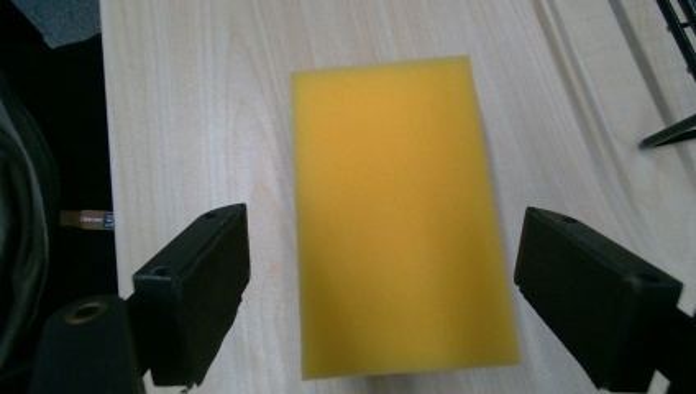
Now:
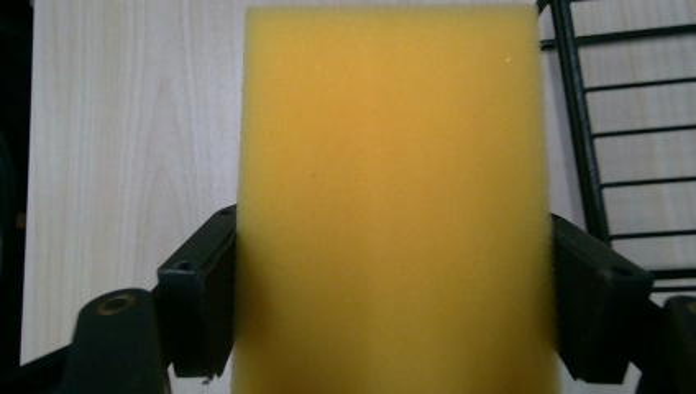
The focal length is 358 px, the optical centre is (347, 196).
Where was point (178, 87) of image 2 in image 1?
[248, 30]
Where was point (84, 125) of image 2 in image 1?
[158, 75]
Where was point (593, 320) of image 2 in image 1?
on the gripper
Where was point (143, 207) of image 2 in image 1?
[229, 141]
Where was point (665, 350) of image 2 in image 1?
on the gripper
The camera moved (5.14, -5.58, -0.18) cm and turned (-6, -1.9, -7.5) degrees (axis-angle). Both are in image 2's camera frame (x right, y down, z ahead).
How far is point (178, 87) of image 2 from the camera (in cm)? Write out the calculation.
Match in image 1: (248, 30)
Lens distortion: small
Corrected for the turn = (248, 30) rotated by (6, 1.9, 7.5) degrees = (281, -28)
Disparity in y = -28 − 87 = -115 px
Pixels from centre = -28 − 196 = -224 px
Depth = (focal length × move down − pixels from centre × move ahead) / disparity = (358 × (-5.58) − (-224) × (-0.18)) / (-115) = (-1997.64 − 40.32) / (-115) = -2037.96 / (-115) = 17.7 cm
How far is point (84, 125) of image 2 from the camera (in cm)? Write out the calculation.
Match in image 1: (158, 75)
Lens distortion: small
Corrected for the turn = (158, 75) rotated by (6, 1.9, 7.5) degrees = (185, 10)
Disparity in y = 10 − 125 = -115 px
Pixels from centre = 10 − 196 = -186 px
Depth = (focal length × move down − pixels from centre × move ahead) / disparity = (358 × (-5.58) − (-186) × (-0.18)) / (-115) = (-1997.64 − 33.48) / (-115) = -2031.12 / (-115) = 17.7 cm
